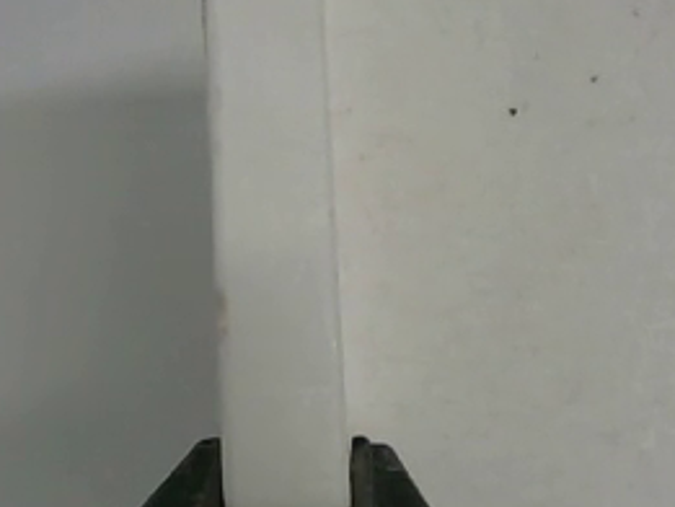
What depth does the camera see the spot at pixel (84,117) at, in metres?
Around 0.401 m.
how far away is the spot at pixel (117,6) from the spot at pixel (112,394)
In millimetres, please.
Around 153 mm.
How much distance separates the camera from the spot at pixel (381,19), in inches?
6.4 in or so.
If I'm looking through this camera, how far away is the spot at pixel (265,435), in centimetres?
I'd estimate 12.4 cm.
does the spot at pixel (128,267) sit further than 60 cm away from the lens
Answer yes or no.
no
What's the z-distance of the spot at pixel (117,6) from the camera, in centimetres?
40.9 cm, roughly.
